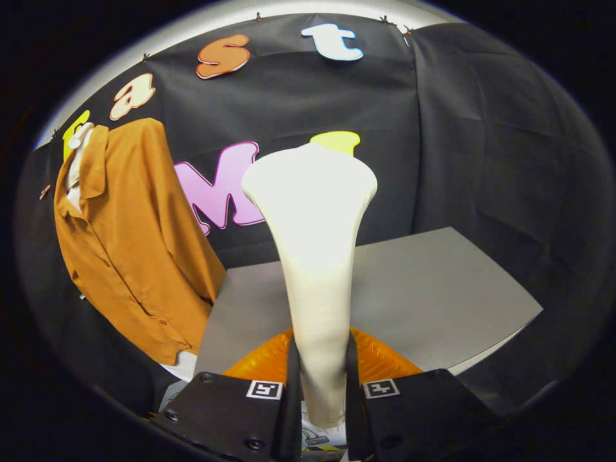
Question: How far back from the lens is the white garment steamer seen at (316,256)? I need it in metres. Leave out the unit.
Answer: 0.106

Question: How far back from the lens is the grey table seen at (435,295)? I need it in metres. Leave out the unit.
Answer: 0.250

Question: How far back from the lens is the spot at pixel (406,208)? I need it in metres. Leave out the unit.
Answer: 0.789

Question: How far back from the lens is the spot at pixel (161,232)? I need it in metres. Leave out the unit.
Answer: 0.258

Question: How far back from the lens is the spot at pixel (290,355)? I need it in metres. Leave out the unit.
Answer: 0.097

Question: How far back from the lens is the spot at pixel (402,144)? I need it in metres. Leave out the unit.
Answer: 0.660

